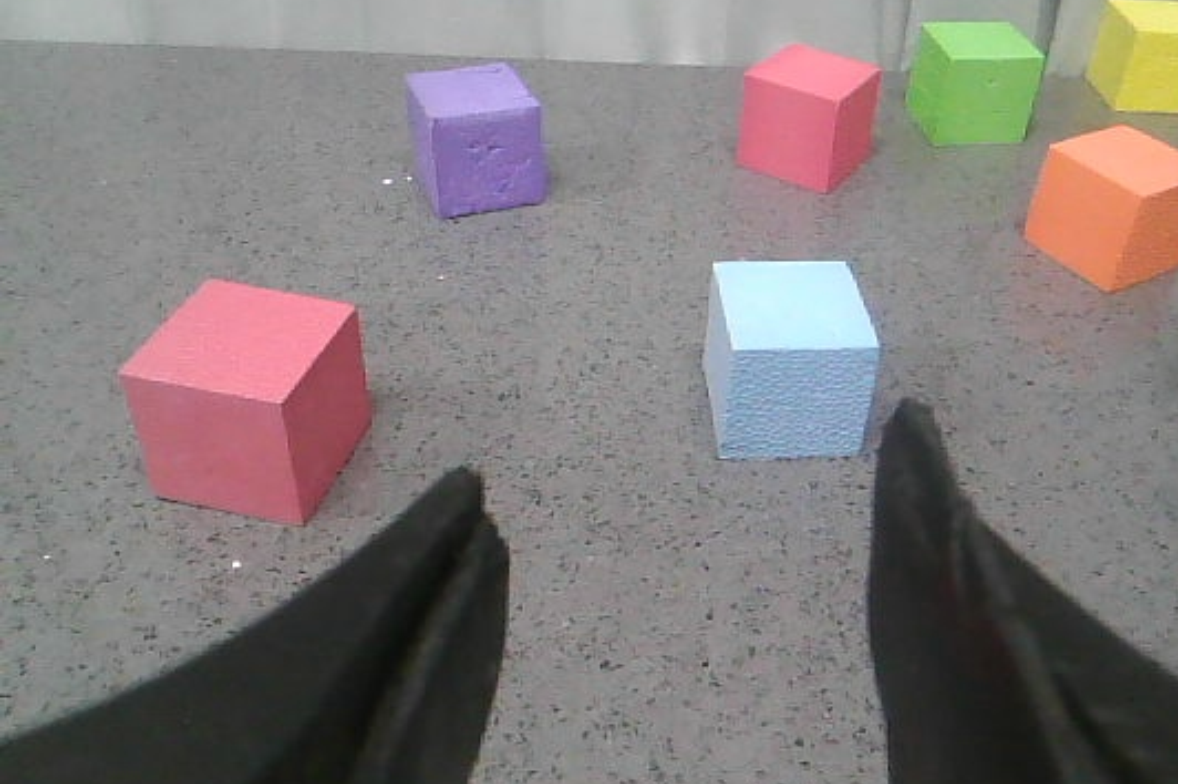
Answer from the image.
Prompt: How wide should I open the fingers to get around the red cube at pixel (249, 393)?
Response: 9.2cm

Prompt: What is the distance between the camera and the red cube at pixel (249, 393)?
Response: 36.8cm

